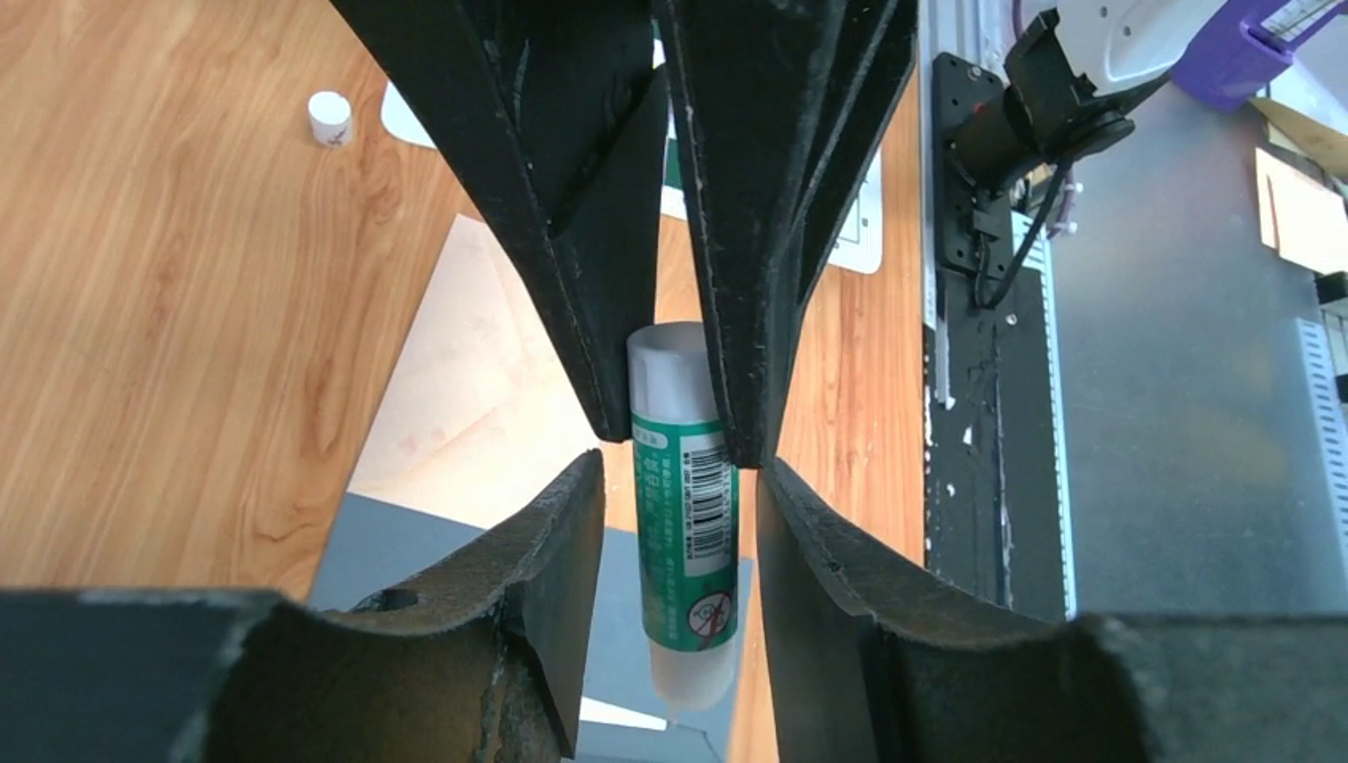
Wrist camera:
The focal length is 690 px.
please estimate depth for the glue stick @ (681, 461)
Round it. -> Roughly 11 centimetres
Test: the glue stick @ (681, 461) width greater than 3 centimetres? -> Nope
